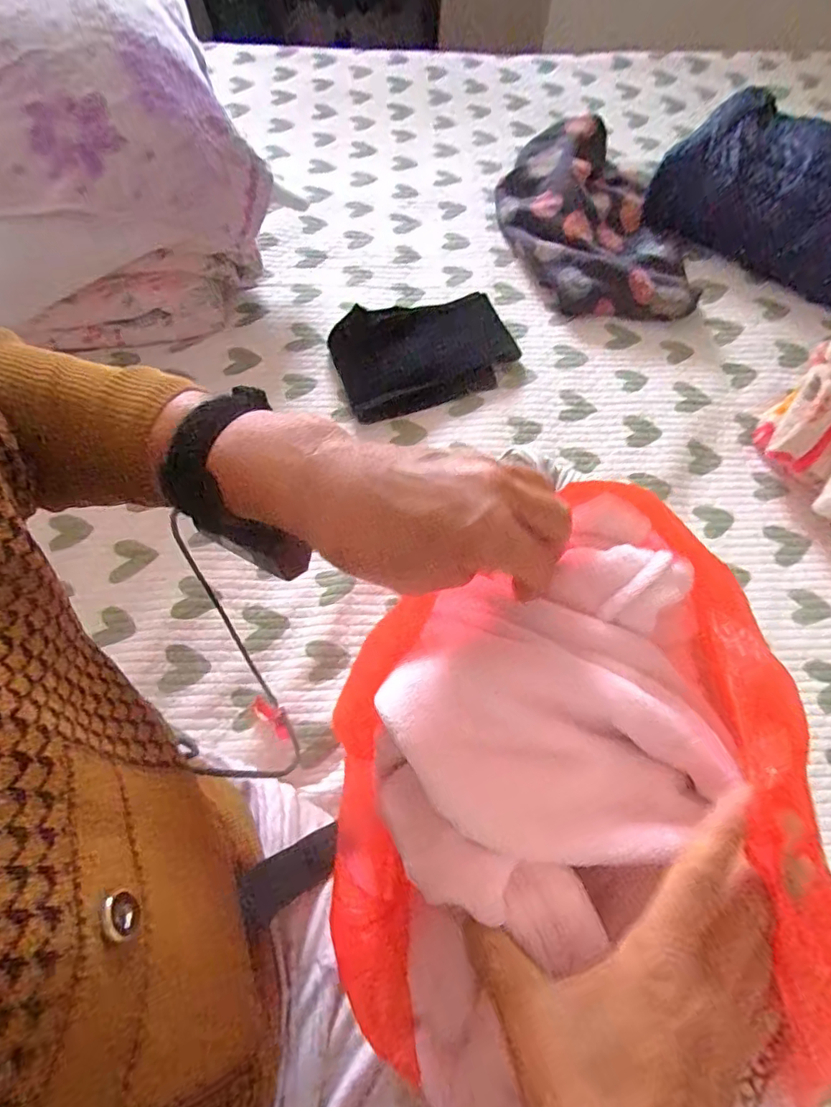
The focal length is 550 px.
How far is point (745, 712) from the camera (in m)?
0.234
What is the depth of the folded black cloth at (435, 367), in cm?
74.0
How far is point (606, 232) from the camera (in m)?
0.778
